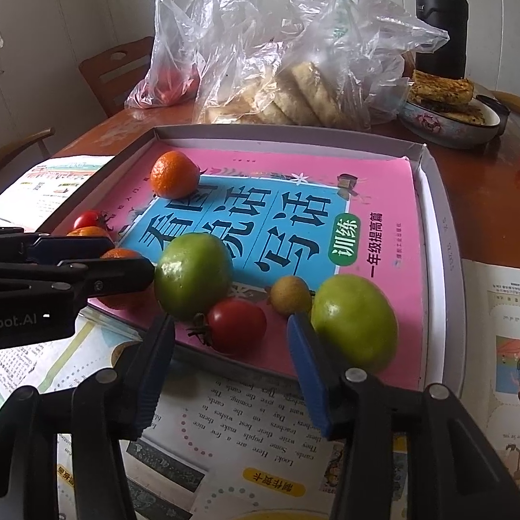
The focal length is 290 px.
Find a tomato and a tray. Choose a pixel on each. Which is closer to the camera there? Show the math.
Tomato: at (237, 324), depth ≈ 13.1 cm
Tray: at (443, 245), depth ≈ 15.3 cm
Compare the depths: 13.1 < 15.3
Answer: tomato
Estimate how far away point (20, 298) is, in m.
0.072
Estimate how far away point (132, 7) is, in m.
0.928
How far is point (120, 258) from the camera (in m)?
0.140
